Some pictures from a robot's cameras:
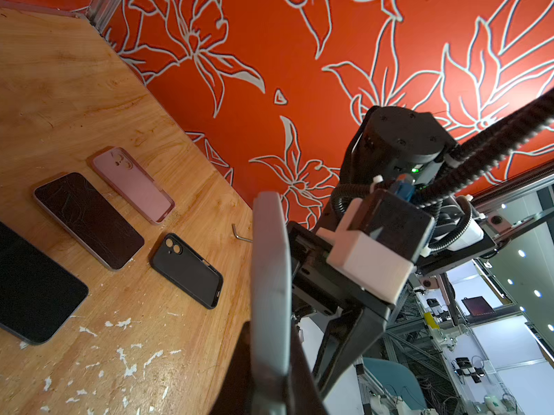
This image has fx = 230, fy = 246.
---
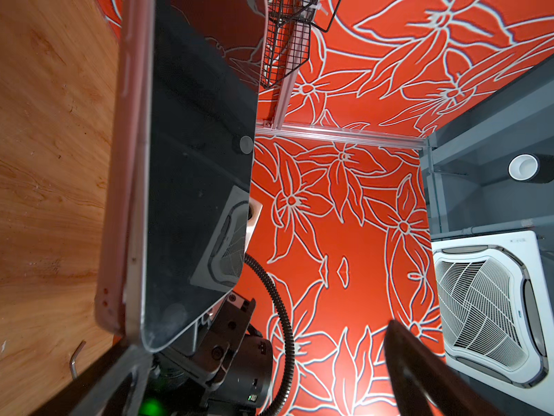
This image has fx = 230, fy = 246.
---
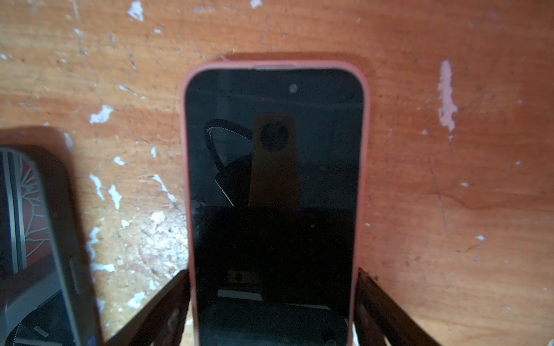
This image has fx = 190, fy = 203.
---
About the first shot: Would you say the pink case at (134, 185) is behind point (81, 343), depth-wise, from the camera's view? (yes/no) Yes.
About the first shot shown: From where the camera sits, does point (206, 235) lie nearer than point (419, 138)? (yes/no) No.
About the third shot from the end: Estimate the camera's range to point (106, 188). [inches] About 14.8 in.
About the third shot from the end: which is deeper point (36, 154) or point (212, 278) Point (212, 278).
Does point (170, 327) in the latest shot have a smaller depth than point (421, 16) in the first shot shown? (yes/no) Yes.
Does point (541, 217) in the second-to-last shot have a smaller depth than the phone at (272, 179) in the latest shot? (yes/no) No.
